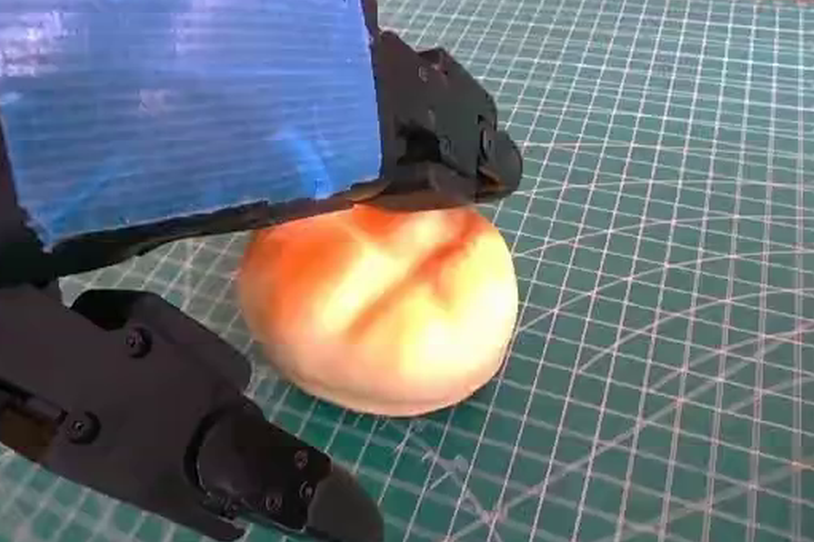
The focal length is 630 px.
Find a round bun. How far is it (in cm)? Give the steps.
Location: (384, 310)
Endpoints: (239, 306), (516, 315)
Span in pixels = sqrt((516 - 239)^2 + (315 - 306)^2) = 277 px
Physical span: about 7.4 cm
Depth = focal length * physical span / span in pixels = 630 * 7.4 / 277 = 16.8 cm
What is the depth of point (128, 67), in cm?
6.0
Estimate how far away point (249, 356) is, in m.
0.20
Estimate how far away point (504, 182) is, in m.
0.14
